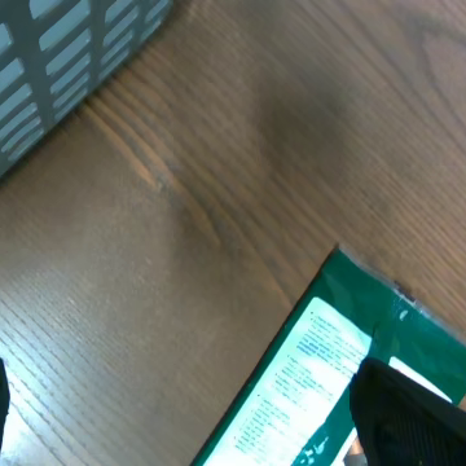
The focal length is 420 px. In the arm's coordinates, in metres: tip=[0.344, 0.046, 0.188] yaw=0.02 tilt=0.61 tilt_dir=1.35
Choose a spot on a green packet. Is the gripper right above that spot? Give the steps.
Green packet: at (356, 319)
Where the gripper would land: (128, 320)
Offset right in the image ≈ 0.163 m
Offset up in the image ≈ 0.002 m
Image right, in the arm's axes = (cos(yaw), sin(yaw)) = (cos(0.02), sin(0.02)) = (1.000, 0.020)
Image up, in the arm's axes = (-sin(yaw), cos(yaw)) = (-0.020, 1.000)
Move = offset right · image right + offset up · image up = 0.163 · (1.000, 0.020) + 0.002 · (-0.020, 1.000) = (0.163, 0.005) m
Target = tip + move = (0.344, 0.046) + (0.163, 0.005) = (0.507, 0.051) m
Length of the move = √(0.163² + 0.005²) = 0.163 m
Lined up (within 0.02 m)? 0.163 ≥ 0.02, so no
